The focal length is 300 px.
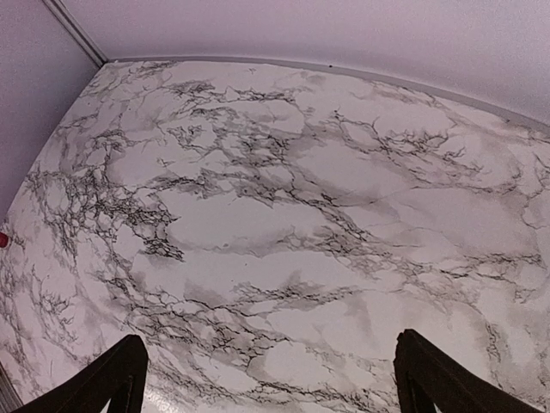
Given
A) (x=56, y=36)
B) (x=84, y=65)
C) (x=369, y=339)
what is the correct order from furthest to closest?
(x=84, y=65) > (x=56, y=36) > (x=369, y=339)

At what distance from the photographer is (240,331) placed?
281mm

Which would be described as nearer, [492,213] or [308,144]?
[492,213]

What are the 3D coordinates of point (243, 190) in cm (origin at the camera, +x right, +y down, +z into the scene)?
(-2.9, -1.7, 35.1)

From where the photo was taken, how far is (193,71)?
490 mm

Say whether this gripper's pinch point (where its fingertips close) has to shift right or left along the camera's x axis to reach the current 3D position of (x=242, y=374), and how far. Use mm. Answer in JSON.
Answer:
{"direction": "left", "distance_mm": 26}

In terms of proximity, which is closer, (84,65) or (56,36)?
(56,36)

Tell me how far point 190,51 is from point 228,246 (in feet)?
1.410

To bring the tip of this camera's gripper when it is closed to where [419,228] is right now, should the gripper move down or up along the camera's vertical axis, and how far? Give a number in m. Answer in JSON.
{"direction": "up", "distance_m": 0.028}

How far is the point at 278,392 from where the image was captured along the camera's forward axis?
245mm

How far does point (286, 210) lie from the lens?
0.325 metres

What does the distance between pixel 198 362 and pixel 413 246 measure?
0.250 metres

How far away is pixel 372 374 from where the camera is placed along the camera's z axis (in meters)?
0.230

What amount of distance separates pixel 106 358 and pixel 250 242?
0.250 metres

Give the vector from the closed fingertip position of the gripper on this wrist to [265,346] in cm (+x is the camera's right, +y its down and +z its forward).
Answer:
(-0.3, 8.6, 17.4)

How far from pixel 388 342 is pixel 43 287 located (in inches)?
20.06

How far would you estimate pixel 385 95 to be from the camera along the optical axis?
1.161 feet

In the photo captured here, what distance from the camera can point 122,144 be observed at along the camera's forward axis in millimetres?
461

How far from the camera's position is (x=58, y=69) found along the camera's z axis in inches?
23.29

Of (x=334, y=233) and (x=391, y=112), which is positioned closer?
(x=334, y=233)

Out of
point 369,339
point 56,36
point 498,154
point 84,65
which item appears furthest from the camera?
point 84,65

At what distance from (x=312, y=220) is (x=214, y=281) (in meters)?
0.124

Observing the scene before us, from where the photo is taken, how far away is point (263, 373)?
256 millimetres

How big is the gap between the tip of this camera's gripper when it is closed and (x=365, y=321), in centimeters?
19.2

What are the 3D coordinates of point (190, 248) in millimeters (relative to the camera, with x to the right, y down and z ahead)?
(-91, 51, 338)

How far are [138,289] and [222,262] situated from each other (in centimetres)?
11.8

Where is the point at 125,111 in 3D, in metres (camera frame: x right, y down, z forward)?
(-0.273, -0.178, 0.505)
